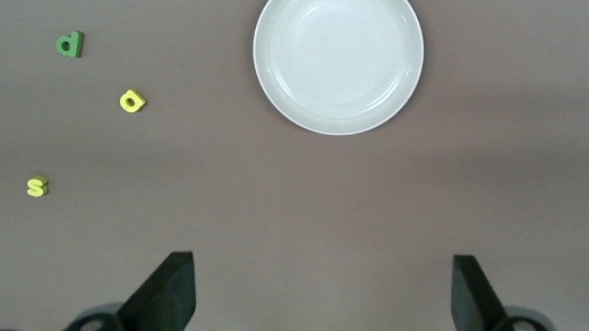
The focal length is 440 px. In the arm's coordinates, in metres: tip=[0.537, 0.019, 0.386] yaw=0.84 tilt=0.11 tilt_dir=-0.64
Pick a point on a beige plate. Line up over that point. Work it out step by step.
Beige plate: at (338, 51)
Where the gripper would land: (340, 83)
Error right in the image ≈ -0.003 m
Error up in the image ≈ 0.040 m
Image right, in the arm's axes = (cos(yaw), sin(yaw)) = (cos(0.84), sin(0.84)) = (0.667, 0.745)
Image up, in the arm's axes = (-sin(yaw), cos(yaw)) = (-0.745, 0.667)
Move = error right · image right + error up · image up = -0.003 · (0.667, 0.745) + 0.040 · (-0.745, 0.667) = (-0.032, 0.024) m
Goal = tip + move = (0.537, 0.019) + (-0.032, 0.024) = (0.505, 0.043) m
Distance to move = √((-0.032)² + 0.024²) = 0.040 m
Lined up before the move (within 0.02 m)? 0.040 ≥ 0.02, so no
